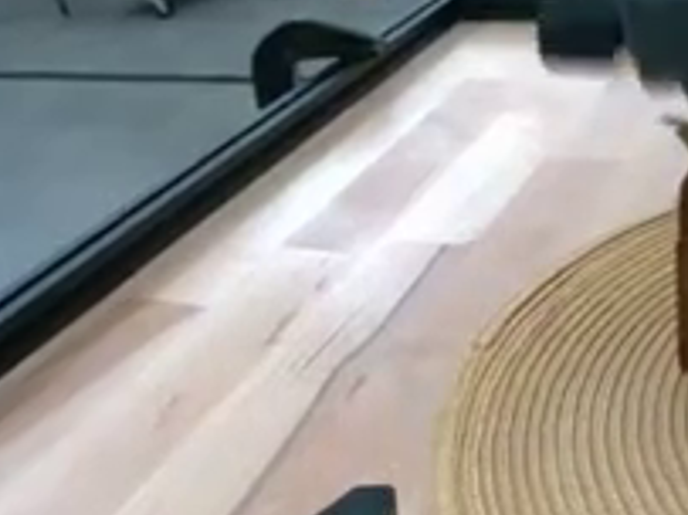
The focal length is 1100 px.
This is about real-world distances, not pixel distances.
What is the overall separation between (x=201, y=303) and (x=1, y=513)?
12.5 cm

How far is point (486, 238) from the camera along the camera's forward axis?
1.477 feet

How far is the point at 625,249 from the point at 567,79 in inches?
8.15

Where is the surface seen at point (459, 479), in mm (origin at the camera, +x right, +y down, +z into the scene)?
(34, 65, 317)

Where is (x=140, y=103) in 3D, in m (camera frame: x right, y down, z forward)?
(-0.580, -0.448, 3.419)

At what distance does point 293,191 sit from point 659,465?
266 millimetres

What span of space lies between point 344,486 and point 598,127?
280 mm

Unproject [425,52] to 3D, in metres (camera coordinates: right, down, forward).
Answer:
(0.053, -0.125, 0.689)

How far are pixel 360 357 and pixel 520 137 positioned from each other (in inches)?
7.77

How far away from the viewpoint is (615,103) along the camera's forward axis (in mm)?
562

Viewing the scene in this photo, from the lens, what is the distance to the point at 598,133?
528 millimetres

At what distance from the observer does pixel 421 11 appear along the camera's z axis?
709 millimetres

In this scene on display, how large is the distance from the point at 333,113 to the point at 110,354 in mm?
238

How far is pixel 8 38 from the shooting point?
429.8cm

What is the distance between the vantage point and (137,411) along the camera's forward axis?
1.257 feet

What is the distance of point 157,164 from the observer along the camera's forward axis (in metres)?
2.94

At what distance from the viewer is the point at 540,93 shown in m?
0.59

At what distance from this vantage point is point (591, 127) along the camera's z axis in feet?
1.77
